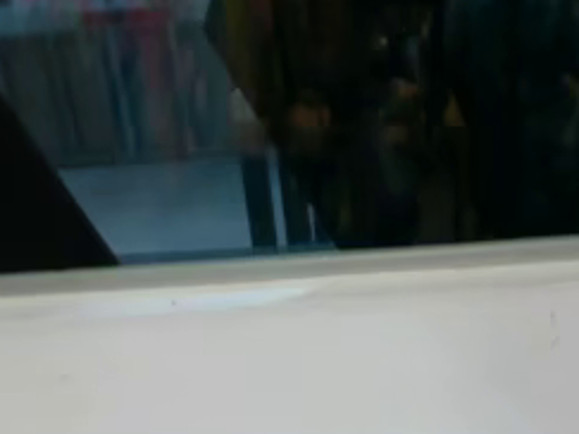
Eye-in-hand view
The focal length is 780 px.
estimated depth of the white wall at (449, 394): 72.0 cm
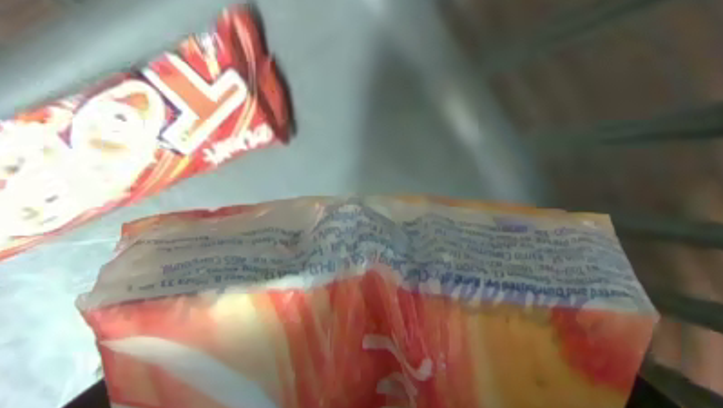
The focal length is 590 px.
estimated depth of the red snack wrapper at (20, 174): 19.8 cm
